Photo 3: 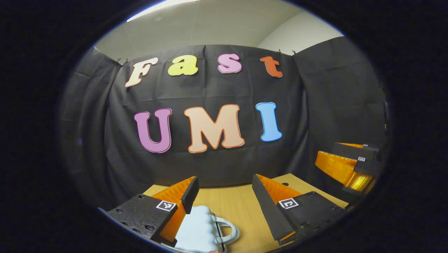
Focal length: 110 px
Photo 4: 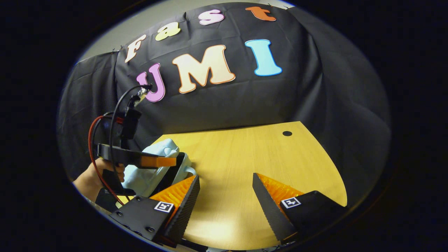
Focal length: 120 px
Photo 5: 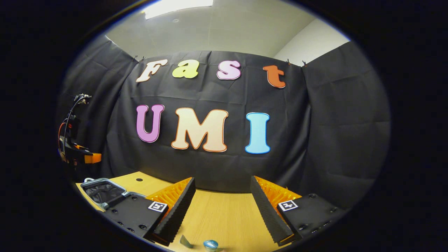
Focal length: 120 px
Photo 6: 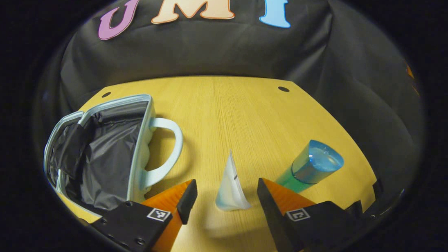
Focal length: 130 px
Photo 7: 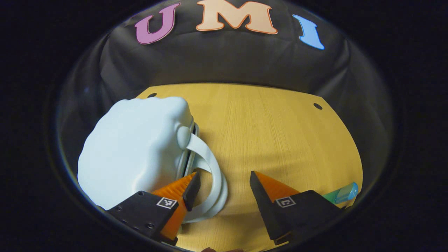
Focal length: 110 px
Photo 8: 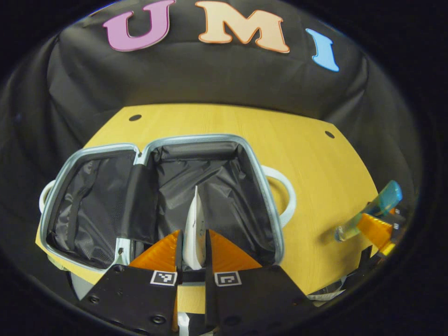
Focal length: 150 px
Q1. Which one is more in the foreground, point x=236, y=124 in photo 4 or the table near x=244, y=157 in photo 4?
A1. table near x=244, y=157 in photo 4

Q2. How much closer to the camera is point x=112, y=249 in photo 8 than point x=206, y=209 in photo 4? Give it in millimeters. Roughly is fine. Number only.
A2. 133

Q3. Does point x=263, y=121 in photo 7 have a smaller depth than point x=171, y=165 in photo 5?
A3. yes

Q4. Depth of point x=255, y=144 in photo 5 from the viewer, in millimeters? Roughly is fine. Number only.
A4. 740

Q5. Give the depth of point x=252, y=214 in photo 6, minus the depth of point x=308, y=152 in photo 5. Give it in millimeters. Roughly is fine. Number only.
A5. -593

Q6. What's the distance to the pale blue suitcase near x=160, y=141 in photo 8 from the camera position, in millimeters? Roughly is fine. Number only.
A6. 303

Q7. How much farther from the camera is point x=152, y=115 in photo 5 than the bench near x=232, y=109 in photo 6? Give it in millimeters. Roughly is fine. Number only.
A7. 376

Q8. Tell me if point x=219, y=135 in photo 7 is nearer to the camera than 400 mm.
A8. yes

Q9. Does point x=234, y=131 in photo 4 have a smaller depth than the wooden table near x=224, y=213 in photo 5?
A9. no

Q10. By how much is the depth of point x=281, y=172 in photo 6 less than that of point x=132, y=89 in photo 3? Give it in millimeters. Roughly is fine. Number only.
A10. 376

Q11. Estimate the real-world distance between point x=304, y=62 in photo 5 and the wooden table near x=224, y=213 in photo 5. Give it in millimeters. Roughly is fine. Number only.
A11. 1722

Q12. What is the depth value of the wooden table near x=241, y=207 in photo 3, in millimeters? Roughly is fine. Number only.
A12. 417

